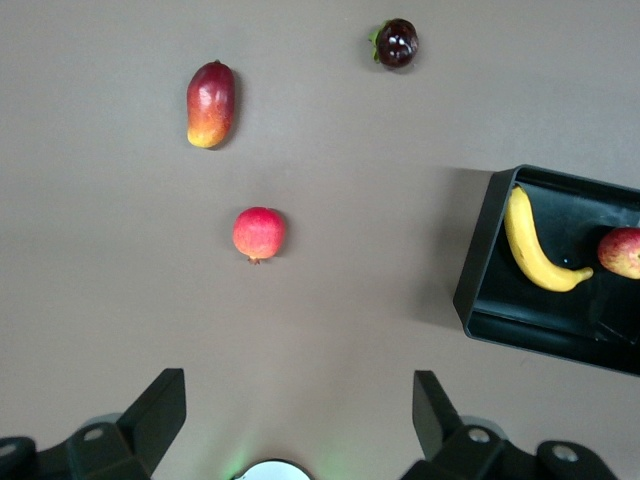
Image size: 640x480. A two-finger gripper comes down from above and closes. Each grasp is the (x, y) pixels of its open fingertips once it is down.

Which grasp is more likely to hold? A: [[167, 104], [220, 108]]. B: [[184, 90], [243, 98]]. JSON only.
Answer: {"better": "B", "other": "finger_hits_object"}

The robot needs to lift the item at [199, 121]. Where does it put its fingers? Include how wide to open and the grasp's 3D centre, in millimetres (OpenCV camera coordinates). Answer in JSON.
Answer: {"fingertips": [[185, 104], [241, 108]], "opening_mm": 84, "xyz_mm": [-162, -203, 566]}

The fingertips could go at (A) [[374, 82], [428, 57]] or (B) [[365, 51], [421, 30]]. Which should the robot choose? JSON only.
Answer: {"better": "B", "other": "slips"}

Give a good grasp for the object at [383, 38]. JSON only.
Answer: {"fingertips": [[367, 36], [421, 57]]}

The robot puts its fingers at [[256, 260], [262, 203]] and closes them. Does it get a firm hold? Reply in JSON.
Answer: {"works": true}

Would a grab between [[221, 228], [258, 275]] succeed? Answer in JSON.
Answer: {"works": false, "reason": "slips"}

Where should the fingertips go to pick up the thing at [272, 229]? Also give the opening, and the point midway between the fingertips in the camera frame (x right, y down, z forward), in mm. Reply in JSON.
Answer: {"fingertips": [[242, 208], [278, 255]], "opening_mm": 90, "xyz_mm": [-95, -19, 588]}

